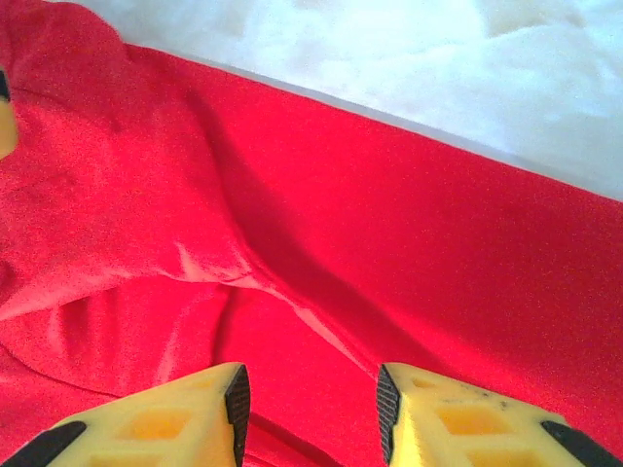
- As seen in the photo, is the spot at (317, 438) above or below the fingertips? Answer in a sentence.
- In the photo, the spot at (317, 438) is below the fingertips.
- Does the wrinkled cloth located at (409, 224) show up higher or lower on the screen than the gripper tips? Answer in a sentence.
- In the picture, the wrinkled cloth located at (409, 224) appears higher than the gripper tips.
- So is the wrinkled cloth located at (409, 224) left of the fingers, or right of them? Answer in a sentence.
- Pretty sure it's right.
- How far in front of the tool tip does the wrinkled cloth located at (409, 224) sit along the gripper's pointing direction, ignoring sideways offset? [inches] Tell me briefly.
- Approximately 2.8in.
